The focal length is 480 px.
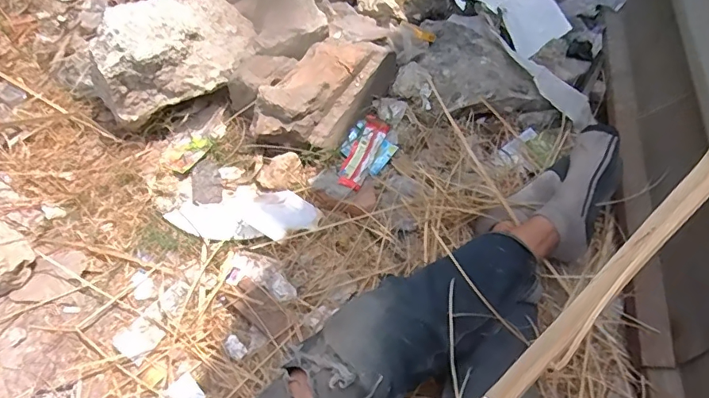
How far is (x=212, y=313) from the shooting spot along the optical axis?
85.7cm

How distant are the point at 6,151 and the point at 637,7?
156.8cm

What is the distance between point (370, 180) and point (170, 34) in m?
0.497

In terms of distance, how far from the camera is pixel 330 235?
940mm

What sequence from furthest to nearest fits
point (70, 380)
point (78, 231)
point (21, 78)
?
point (21, 78), point (78, 231), point (70, 380)

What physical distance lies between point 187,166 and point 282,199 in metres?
0.243

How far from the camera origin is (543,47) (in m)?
1.249

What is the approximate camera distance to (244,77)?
3.282 ft

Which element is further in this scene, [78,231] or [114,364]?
[78,231]

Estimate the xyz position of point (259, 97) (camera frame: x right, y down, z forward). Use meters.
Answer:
(-0.189, -0.202, 0.966)

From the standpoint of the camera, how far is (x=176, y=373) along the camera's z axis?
2.611ft

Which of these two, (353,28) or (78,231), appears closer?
(78,231)

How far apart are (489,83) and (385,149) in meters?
0.306

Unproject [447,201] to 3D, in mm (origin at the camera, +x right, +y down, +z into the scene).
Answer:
(183, 5, 952)

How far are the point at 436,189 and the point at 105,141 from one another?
712mm

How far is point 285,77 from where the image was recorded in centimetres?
104.2

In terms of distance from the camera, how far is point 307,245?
0.926 metres

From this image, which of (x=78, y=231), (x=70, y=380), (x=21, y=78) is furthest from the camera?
(x=21, y=78)

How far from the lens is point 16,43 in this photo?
116.1 centimetres

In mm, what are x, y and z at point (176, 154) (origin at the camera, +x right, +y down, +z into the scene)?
(-391, -98, 1062)

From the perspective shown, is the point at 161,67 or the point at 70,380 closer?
the point at 70,380

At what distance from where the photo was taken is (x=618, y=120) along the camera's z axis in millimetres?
1092

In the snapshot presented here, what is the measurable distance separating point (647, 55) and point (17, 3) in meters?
1.585
